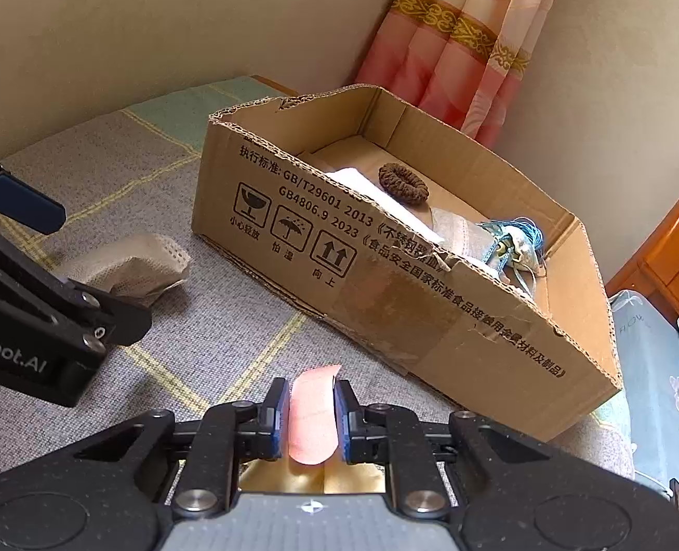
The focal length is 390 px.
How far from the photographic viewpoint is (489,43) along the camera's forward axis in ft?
2.097

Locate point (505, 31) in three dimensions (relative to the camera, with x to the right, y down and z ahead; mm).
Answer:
(342, -495, 615)

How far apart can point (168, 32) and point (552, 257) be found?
443 mm

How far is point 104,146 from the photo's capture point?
24.8 centimetres

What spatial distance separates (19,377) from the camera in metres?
0.061

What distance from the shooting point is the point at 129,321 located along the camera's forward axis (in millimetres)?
126

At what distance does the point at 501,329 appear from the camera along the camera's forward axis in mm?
164

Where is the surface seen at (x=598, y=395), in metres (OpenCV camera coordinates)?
(0.131, 0.057, 0.155)

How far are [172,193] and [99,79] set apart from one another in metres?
0.160

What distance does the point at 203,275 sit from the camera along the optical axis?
0.202 metres

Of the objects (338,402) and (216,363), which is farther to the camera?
(216,363)

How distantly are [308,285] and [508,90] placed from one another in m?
0.830

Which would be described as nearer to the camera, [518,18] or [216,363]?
[216,363]

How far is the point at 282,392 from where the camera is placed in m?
0.114

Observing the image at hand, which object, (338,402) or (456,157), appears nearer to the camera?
(338,402)

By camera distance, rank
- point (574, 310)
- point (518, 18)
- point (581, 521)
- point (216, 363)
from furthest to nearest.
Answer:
1. point (518, 18)
2. point (574, 310)
3. point (216, 363)
4. point (581, 521)

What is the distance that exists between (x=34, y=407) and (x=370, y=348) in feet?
0.551

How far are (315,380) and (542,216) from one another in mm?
319

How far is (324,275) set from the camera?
0.191 meters

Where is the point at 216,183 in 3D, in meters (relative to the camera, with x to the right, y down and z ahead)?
(-0.062, -0.048, 0.188)

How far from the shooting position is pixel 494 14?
1.965ft

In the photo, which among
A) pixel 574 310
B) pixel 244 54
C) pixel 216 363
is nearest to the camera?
pixel 216 363

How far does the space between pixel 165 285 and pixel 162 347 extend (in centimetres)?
3.0
